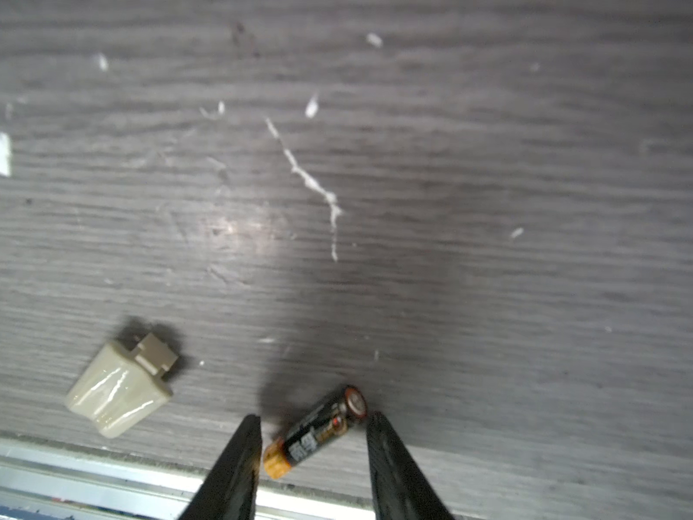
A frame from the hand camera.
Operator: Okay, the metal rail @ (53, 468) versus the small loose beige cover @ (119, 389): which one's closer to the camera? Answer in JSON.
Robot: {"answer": "small loose beige cover"}
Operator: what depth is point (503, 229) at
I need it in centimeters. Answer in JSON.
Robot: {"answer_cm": 6.7}
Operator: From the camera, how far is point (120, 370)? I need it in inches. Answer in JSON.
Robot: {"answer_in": 3.1}
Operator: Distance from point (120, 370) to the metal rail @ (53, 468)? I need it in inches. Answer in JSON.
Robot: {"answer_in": 4.3}
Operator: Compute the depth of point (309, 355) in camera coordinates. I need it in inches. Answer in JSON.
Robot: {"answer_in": 3.3}
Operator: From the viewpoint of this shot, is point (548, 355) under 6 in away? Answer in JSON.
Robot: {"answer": true}
